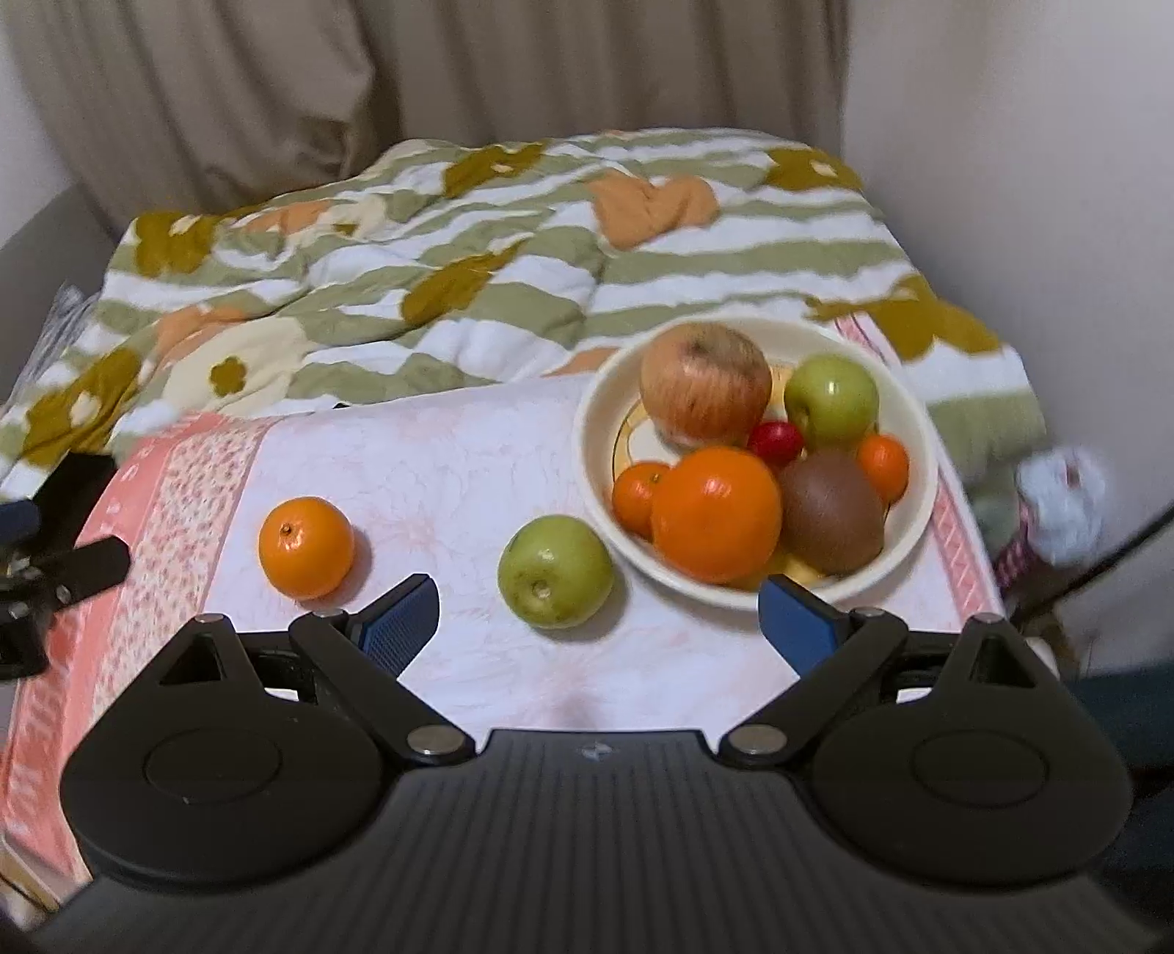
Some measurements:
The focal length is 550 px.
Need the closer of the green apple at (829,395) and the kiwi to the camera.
That would be the kiwi.

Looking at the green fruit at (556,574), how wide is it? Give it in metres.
Looks like 0.052 m.

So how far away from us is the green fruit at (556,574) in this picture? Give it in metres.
About 0.235 m from the camera.

